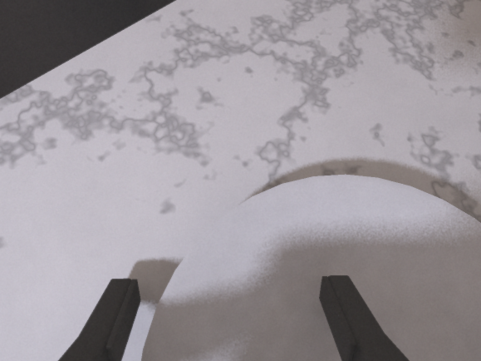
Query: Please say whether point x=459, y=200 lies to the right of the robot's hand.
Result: Yes
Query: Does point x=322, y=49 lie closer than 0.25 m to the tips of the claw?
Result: Yes
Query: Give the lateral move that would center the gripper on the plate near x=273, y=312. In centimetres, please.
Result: 1.8 cm right
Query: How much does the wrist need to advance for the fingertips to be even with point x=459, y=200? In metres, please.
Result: About 0.044 m
